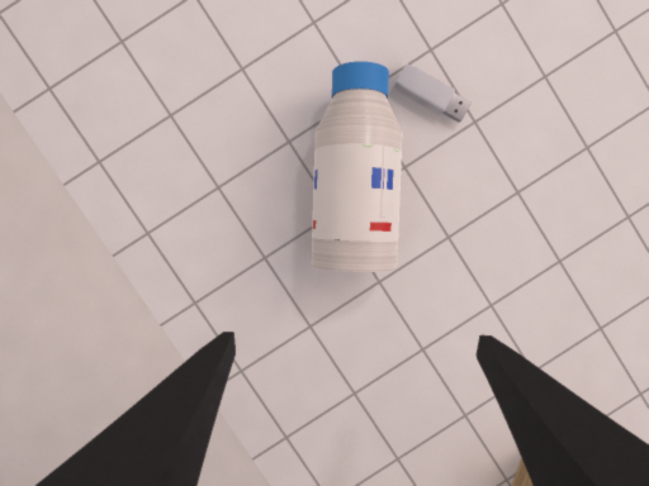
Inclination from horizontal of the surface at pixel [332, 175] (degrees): 38 deg
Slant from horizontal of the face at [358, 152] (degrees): 6 deg
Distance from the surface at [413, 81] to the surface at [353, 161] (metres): 0.07m
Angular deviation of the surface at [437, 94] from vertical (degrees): 90 deg
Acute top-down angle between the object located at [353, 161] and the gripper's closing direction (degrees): 89 deg
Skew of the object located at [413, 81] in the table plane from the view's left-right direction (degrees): 29 deg
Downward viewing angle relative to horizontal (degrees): 87 deg
